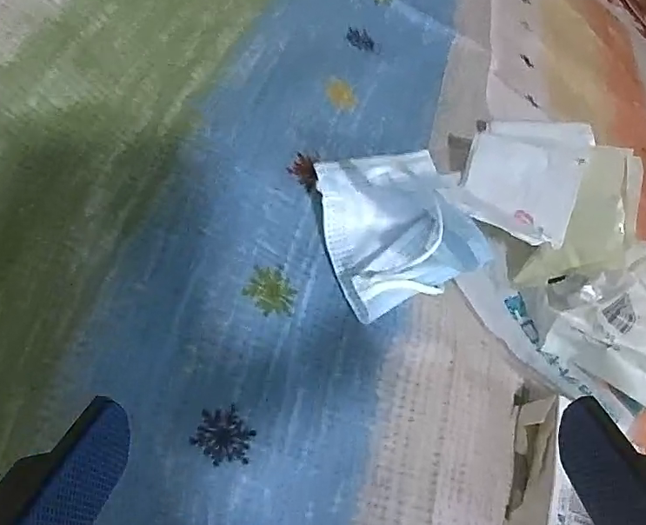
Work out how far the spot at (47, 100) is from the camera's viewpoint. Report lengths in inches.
around 7.5 inches
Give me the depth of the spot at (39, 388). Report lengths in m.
around 0.152 meters
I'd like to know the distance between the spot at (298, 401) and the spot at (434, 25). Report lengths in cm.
around 28.3 centimeters
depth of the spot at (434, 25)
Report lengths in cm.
around 34.9 centimeters
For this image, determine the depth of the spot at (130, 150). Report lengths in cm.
around 20.2 centimeters
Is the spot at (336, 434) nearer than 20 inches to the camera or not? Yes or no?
yes
